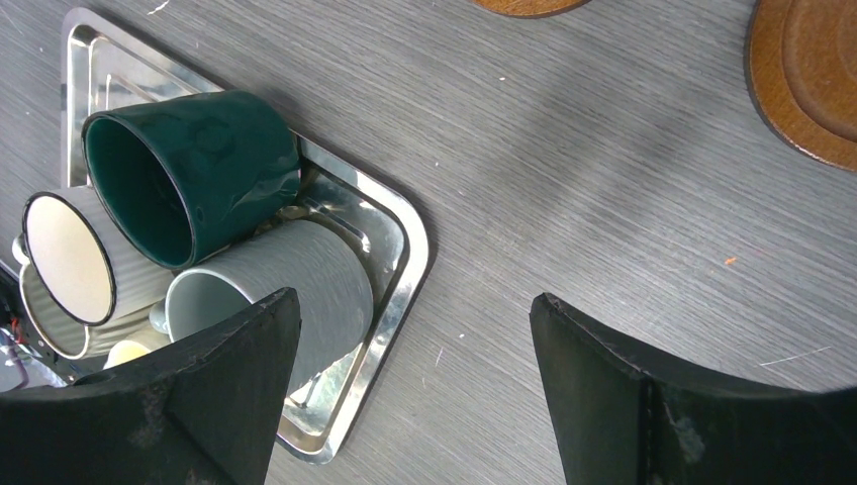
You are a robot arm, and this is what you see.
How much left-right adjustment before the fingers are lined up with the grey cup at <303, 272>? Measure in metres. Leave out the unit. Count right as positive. -0.065
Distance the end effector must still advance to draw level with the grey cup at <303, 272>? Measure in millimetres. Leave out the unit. 68
